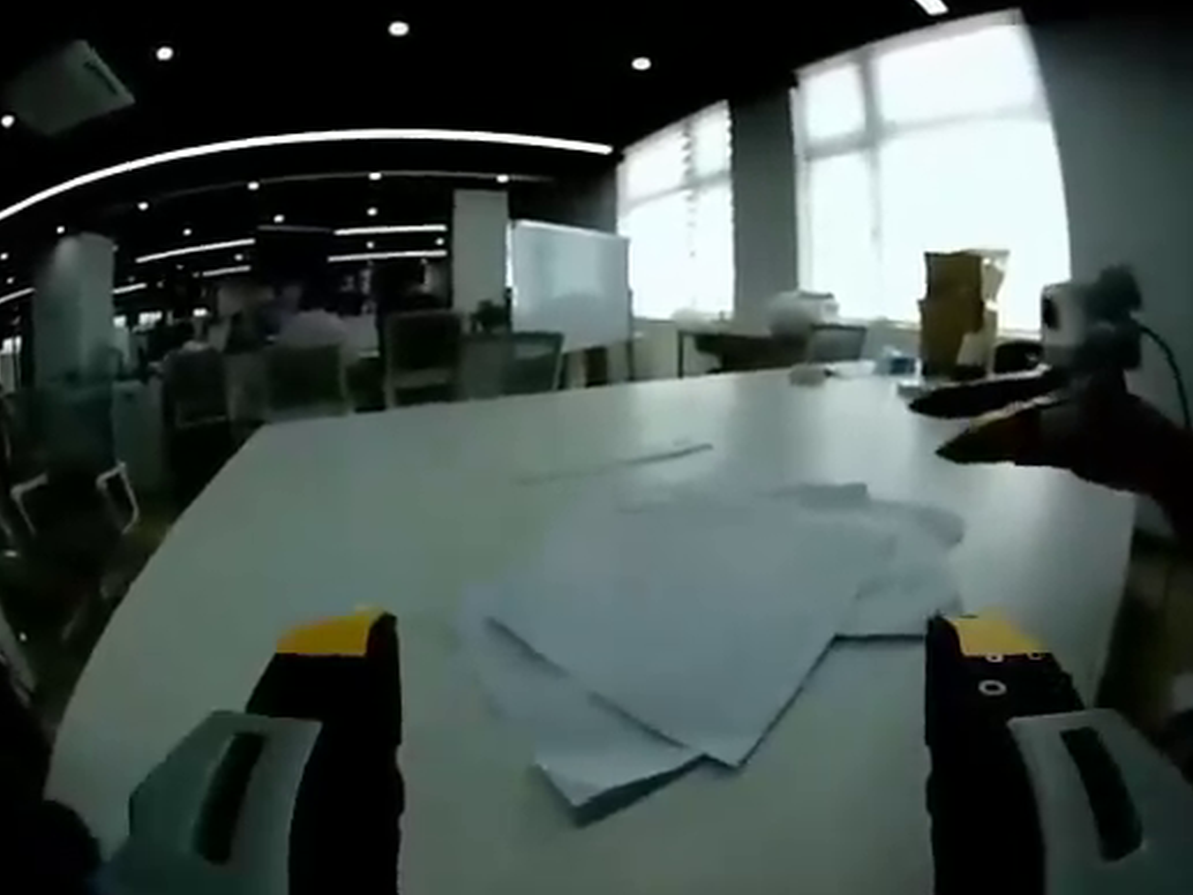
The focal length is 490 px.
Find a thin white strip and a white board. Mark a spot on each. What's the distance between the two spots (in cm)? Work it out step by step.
Thin white strip: pixel (324, 134), depth ≈ 284.0 cm
White board: pixel (571, 273), depth ≈ 227.3 cm
Offset across the image ≈ 273.5 cm
Depth offset = 284.0 - 227.3 = 56.7 cm
Total distance = √(offset across the image² + depth offset²) = √(273.5² + 56.7²) = 279.3 cm
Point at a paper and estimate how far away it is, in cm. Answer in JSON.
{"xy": [591, 750], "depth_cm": 18.5}
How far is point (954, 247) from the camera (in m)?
2.17
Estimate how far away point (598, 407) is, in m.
1.02
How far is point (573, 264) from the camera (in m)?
2.28
